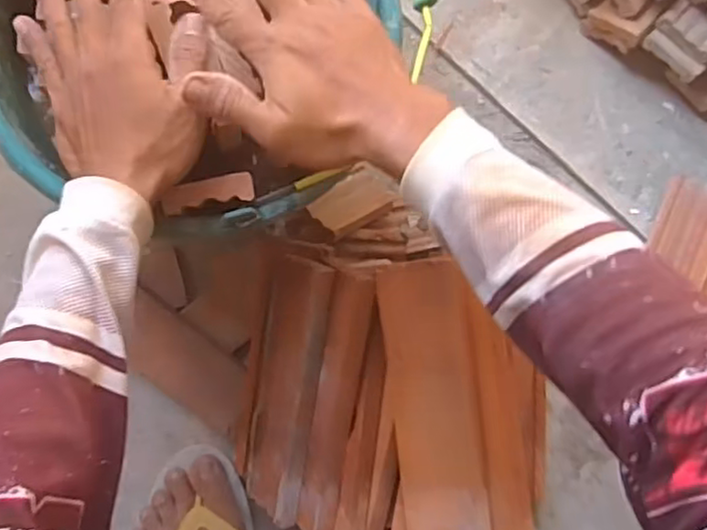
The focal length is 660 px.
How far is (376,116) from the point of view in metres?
0.371

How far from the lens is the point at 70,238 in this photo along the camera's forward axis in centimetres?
34.7

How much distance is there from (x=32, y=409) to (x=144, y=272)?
1.027ft

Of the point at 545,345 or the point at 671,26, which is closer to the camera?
the point at 545,345

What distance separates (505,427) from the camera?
0.519m

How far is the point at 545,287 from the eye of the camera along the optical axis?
339 mm

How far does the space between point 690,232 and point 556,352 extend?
455mm

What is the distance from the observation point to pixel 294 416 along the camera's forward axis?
1.787 feet

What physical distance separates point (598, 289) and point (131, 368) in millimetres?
447

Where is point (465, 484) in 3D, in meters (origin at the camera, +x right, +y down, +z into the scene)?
(0.083, 0.165, 0.496)

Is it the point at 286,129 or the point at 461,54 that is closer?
the point at 286,129

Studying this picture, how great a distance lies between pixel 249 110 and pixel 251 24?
0.060 m

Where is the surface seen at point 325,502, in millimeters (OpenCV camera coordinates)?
(-25, 198, 543)

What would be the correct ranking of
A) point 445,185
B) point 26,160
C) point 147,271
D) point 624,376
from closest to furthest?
point 624,376
point 445,185
point 26,160
point 147,271

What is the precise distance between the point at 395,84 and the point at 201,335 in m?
0.348

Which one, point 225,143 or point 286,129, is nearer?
point 286,129

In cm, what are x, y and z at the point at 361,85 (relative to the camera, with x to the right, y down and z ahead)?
(0.3, -10.1, 37.6)

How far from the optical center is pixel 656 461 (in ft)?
1.071

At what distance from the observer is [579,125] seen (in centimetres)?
74.4

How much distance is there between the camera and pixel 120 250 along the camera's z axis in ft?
1.192

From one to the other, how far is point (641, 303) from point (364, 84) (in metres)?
0.184

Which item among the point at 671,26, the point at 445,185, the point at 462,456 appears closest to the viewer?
the point at 445,185

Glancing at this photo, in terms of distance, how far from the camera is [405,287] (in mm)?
506
